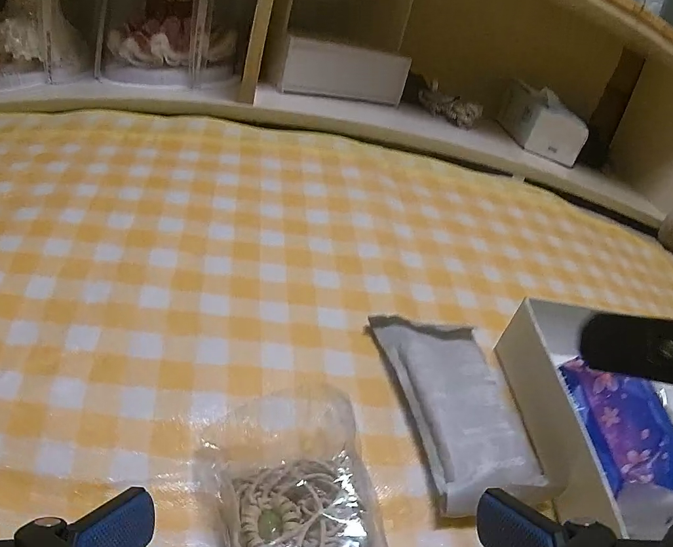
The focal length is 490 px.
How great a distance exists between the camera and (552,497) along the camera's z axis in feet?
0.82

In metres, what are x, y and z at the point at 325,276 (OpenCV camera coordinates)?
(-0.008, 0.002, 0.360)

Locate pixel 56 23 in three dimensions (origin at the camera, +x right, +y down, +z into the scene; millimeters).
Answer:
(-347, -347, 500)

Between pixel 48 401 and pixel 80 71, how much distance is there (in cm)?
51.1

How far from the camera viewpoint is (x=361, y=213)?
1.432ft

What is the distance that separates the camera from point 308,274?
0.36 meters

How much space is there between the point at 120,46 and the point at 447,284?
0.49 meters

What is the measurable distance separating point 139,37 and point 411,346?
50.3cm

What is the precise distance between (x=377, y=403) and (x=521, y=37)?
2.408ft

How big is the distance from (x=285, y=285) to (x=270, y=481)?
0.16 metres

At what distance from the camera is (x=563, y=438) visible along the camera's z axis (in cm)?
25.6

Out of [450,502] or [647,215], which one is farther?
[647,215]

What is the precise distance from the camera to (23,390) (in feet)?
0.72

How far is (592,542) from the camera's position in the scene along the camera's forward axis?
78mm

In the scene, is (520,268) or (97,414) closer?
(97,414)

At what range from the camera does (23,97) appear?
0.48 m

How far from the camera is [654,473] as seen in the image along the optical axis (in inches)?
8.68

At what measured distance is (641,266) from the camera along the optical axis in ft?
1.82

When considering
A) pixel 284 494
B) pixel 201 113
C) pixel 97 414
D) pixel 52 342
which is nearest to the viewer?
pixel 284 494

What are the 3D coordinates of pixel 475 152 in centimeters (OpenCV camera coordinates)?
(17.8, -16.3, 60.6)

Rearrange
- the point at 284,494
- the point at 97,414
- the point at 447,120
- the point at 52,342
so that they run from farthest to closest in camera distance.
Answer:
the point at 447,120 → the point at 52,342 → the point at 97,414 → the point at 284,494

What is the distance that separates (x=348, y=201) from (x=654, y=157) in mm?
659

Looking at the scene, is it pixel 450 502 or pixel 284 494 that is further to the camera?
pixel 450 502
